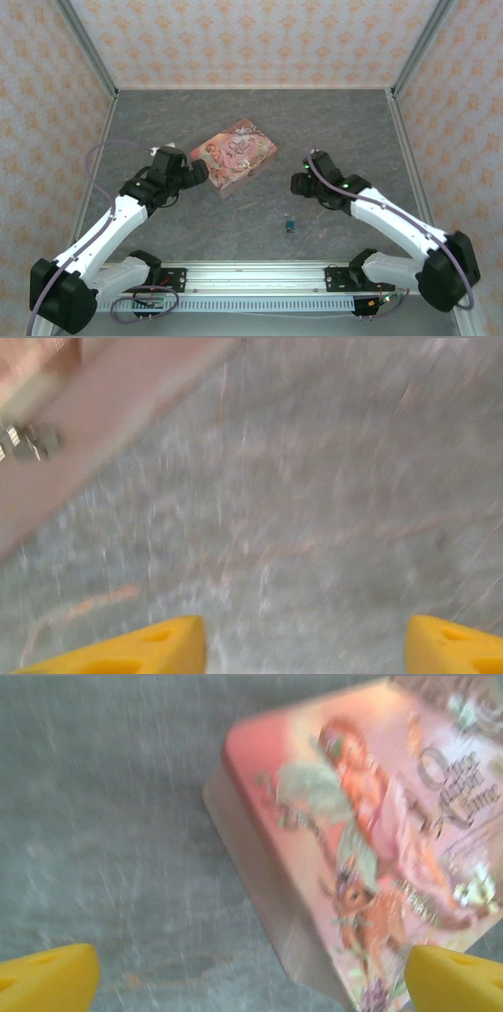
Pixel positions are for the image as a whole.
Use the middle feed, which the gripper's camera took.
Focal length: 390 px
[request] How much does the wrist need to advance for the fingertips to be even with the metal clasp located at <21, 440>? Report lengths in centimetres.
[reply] ~11.2 cm.
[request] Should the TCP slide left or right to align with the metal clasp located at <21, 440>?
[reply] Left.
